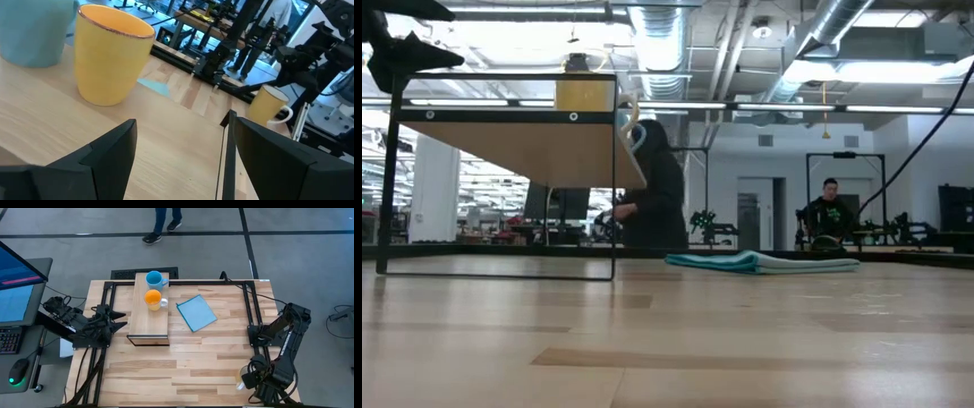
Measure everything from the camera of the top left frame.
[request] The gripper should point straight at the blue mug at (28, 22). How far must it move in each in-plane direction?
A) 17 cm to the right and 5 cm down
B) 17 cm to the right and 5 cm up
C) 17 cm to the left and 5 cm down
D) 17 cm to the left and 5 cm up
[reply] D
[request] Is the orange mug at (110, 53) found on the right side of the jaws from the camera's view?
A) No
B) Yes
[reply] A
[request] Can you tell how far the blue mug at (28, 22) is from the camera?
A) 12 cm
B) 6 cm
C) 22 cm
[reply] C
